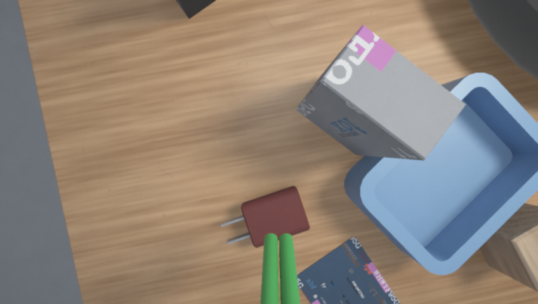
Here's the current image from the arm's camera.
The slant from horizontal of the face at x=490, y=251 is 90 degrees.
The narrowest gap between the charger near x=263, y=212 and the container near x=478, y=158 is 3.4 cm.
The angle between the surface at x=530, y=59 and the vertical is 71 degrees.
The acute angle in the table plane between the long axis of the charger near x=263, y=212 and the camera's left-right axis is 18 degrees.
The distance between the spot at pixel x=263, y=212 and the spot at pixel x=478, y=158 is 15.5 cm.
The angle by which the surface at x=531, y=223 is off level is 89 degrees.
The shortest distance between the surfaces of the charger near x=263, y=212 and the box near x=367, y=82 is 4.4 cm.
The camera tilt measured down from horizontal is 88 degrees.
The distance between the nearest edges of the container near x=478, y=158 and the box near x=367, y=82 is 0.5 cm.
